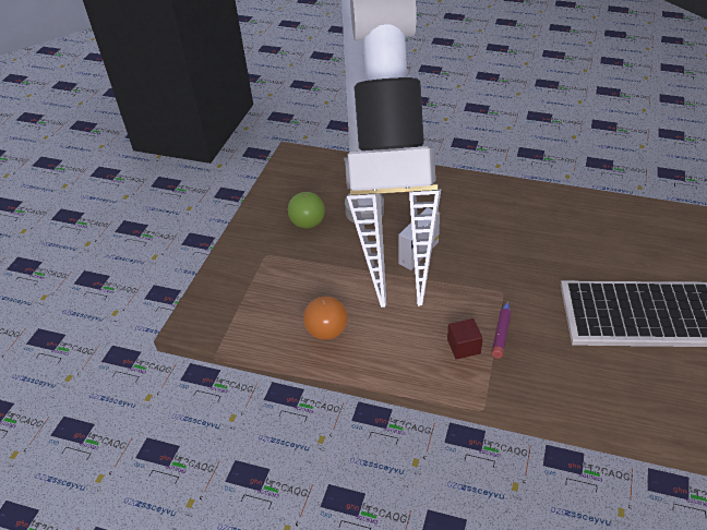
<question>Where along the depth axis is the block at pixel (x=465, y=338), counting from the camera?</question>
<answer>Seen from the camera, the block at pixel (x=465, y=338) lies at a depth of 107.1 cm.</answer>
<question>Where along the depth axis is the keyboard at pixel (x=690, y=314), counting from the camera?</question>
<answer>The estimated depth of the keyboard at pixel (x=690, y=314) from the camera is 111.3 cm.</answer>
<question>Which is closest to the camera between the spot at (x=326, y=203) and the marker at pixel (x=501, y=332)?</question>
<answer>Between the spot at (x=326, y=203) and the marker at pixel (x=501, y=332), the lens is nearest to the marker at pixel (x=501, y=332).</answer>
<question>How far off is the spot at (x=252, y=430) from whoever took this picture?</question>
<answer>The z-distance from the camera to the spot at (x=252, y=430) is 210.9 cm.</answer>
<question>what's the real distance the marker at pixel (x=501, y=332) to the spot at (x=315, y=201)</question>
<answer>Measured in 3D, the distance from the marker at pixel (x=501, y=332) to the spot at (x=315, y=201) is 41.7 cm.</answer>
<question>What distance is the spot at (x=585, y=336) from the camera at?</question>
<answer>The spot at (x=585, y=336) appears at a camera distance of 109.6 cm.</answer>
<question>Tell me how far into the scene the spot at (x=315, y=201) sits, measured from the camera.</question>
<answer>The estimated depth of the spot at (x=315, y=201) from the camera is 129.2 cm.</answer>
